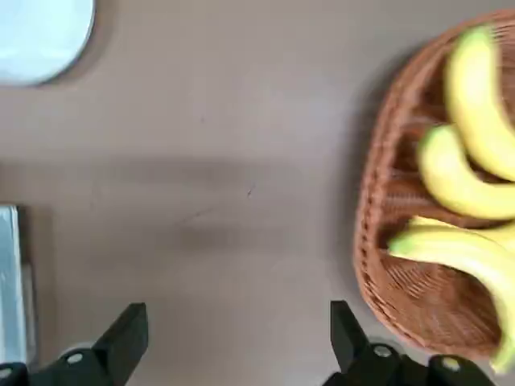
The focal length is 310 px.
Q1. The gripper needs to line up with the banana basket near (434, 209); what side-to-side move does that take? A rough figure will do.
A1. 19 cm to the right.

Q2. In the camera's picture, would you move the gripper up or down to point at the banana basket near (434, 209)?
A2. Up.

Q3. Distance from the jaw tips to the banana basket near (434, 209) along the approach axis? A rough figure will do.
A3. 18 cm.

